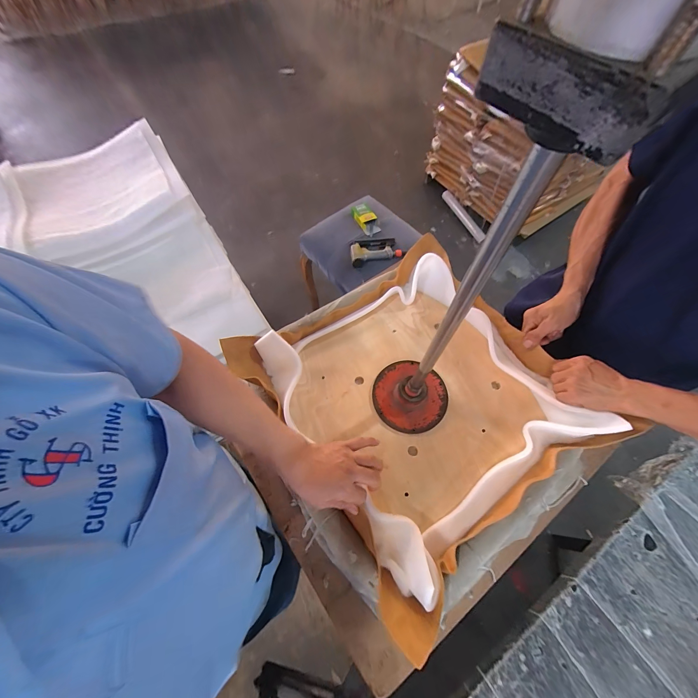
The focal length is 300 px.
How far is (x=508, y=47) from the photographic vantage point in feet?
0.42

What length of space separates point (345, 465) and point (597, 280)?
557 mm

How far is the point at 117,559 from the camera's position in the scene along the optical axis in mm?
190

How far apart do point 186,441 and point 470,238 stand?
2511 millimetres

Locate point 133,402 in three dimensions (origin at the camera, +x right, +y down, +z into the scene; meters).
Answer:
(-0.165, 0.041, 0.231)

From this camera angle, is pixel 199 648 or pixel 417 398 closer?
pixel 199 648

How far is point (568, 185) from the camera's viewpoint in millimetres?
2020

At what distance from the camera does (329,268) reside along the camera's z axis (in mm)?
1399

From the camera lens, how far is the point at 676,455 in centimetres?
88.9

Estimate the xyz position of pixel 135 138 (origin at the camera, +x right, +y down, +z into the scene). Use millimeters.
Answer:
(-886, -873, 1247)

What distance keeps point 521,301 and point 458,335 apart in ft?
0.79

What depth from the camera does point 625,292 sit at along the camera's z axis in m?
0.50

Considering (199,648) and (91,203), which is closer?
(199,648)

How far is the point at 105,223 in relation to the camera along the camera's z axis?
1.06m

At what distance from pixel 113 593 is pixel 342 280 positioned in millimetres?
1325

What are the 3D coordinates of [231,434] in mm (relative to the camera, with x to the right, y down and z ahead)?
(-161, 117, 412)

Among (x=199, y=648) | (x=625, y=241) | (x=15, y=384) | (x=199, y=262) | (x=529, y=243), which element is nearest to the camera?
(x=15, y=384)

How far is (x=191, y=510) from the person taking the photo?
0.875 ft

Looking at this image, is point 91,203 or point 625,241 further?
point 91,203

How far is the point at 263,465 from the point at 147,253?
94.4 cm

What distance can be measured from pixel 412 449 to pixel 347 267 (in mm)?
983

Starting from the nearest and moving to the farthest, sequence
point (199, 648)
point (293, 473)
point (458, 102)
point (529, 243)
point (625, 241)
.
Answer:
point (199, 648)
point (293, 473)
point (625, 241)
point (458, 102)
point (529, 243)

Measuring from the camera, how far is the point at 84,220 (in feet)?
3.53
